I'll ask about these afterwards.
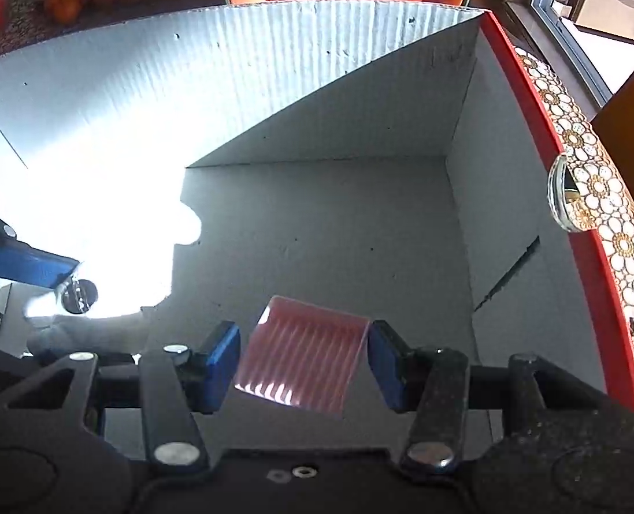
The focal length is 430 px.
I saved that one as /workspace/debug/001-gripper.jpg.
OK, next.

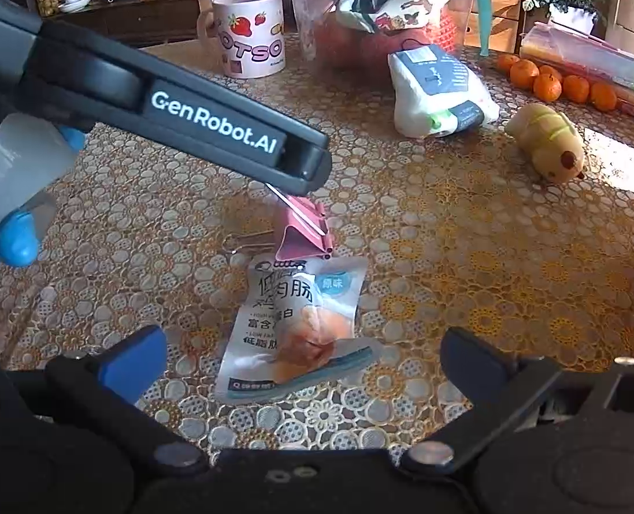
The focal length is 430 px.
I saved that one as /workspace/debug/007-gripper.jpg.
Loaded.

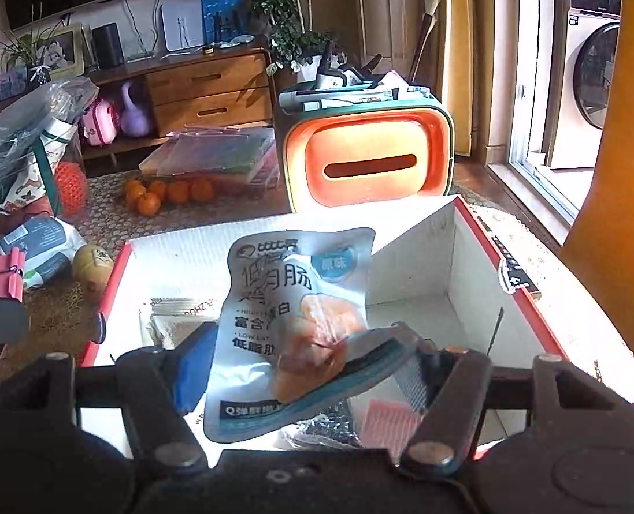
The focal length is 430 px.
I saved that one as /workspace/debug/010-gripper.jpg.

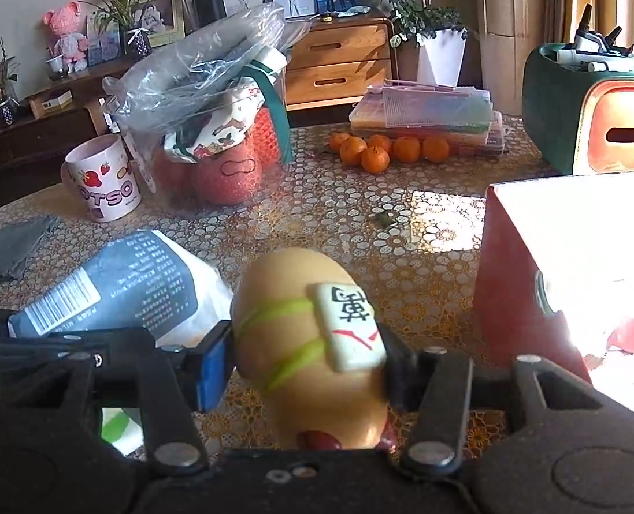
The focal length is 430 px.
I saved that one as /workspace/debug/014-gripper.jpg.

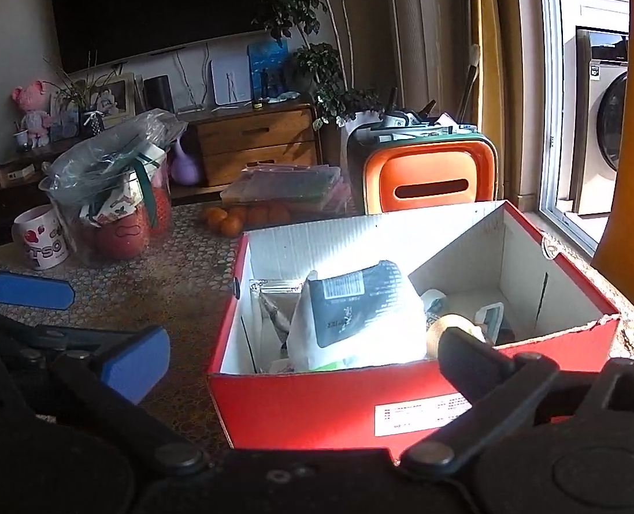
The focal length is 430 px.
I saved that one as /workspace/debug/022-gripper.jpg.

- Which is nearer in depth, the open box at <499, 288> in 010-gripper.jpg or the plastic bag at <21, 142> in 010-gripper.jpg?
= open box
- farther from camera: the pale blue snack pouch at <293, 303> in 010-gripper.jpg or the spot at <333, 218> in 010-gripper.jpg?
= spot at <333, 218> in 010-gripper.jpg
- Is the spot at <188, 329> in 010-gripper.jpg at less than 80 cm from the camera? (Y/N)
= Y
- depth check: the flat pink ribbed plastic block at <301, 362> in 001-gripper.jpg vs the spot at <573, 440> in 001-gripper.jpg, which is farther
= flat pink ribbed plastic block at <301, 362> in 001-gripper.jpg
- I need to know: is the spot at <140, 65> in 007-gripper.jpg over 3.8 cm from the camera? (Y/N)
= Y
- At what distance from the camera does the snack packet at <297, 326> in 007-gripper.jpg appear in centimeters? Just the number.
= 19.6
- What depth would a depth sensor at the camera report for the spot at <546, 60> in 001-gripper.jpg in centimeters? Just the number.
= 105.9
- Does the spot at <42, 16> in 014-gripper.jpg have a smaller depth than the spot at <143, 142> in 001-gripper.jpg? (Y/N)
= N
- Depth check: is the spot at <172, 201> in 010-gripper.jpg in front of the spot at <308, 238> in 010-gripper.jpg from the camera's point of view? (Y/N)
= N
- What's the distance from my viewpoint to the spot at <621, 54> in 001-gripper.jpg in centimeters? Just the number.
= 118.4
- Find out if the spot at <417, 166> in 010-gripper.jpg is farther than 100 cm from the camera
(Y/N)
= N
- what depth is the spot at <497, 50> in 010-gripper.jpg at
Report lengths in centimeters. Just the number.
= 132.8
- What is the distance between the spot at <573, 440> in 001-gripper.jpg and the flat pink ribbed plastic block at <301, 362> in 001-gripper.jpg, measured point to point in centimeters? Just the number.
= 9.7
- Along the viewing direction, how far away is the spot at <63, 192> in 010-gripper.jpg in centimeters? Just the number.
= 55.6
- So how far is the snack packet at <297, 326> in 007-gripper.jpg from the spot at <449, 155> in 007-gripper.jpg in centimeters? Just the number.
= 21.8
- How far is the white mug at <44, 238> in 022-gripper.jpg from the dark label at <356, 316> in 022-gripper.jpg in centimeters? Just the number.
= 59.5
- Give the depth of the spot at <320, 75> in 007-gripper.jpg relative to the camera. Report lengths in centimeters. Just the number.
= 46.6
